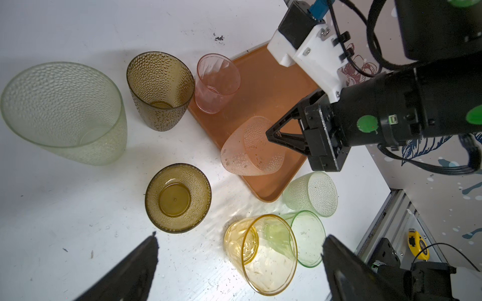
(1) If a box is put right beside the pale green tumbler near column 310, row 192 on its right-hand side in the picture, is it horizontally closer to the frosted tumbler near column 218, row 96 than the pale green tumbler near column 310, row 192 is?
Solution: no
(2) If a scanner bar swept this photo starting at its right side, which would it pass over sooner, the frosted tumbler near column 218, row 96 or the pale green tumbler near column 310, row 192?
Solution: the pale green tumbler
